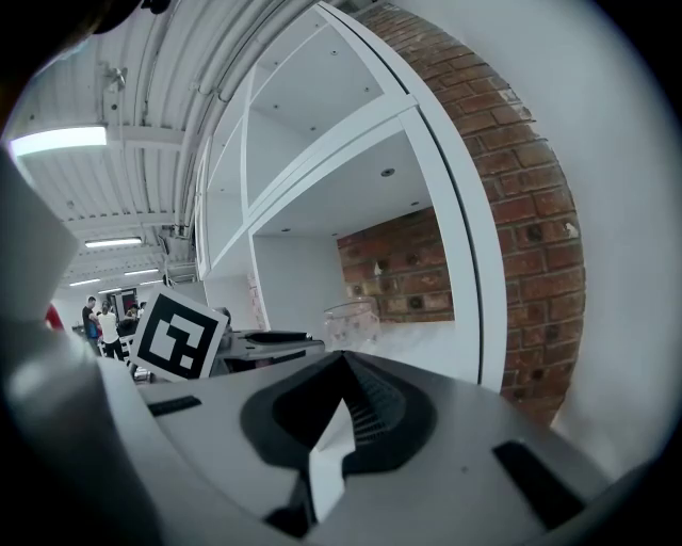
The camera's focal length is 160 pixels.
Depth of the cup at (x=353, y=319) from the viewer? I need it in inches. 8.3 inches
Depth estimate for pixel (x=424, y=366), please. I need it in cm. 17.5 centimeters
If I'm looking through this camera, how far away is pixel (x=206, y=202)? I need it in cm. 49.6 centimeters
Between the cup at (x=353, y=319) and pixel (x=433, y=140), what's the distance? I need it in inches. 8.1 inches
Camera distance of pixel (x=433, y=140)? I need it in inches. 3.3 inches
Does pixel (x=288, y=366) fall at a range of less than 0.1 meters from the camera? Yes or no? yes
